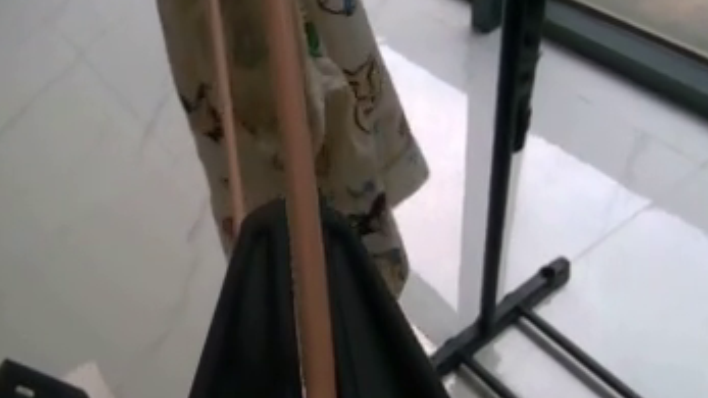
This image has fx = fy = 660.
**Question:** Tell me how far into the scene point (462, 121) sits, measured from the camera. [m] Return JSON.
**Answer:** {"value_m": 1.60}

**Question:** Tell me how far into the scene point (653, 131) sits, measured from the camera. [m] Return JSON.
**Answer:** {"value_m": 1.51}

**Question:** Tell me how far into the scene point (674, 239) sits, measured from the camera. [m] Return JSON.
**Answer:** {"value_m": 1.34}

**Question:** Tell me how far into the scene point (517, 280) sits, measured from the camera. [m] Return JSON.
**Answer:** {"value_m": 1.32}

**Question:** Tell me how far into the scene point (639, 166) sits, measured from the camera. [m] Return JSON.
**Answer:** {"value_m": 1.46}

**Question:** Tell me how far into the scene point (517, 233) sits, measured from the camera. [m] Return JSON.
**Answer:** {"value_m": 1.38}

